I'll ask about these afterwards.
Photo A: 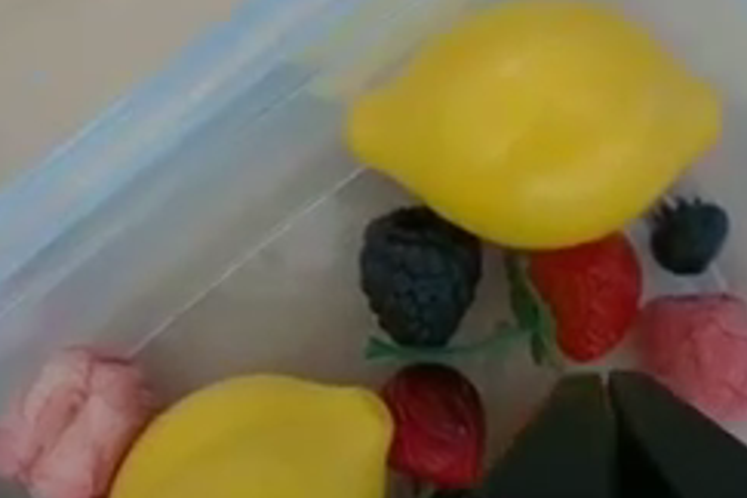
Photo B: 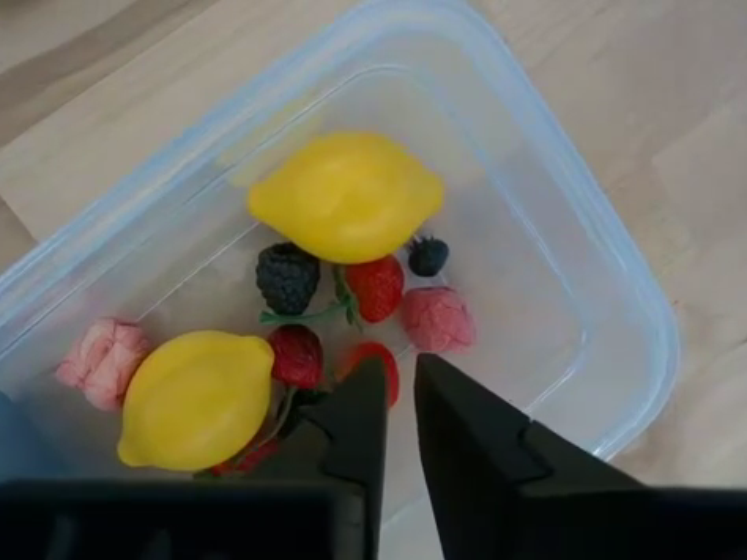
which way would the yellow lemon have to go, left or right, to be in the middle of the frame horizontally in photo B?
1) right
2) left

1)

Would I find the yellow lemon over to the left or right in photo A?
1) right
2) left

1)

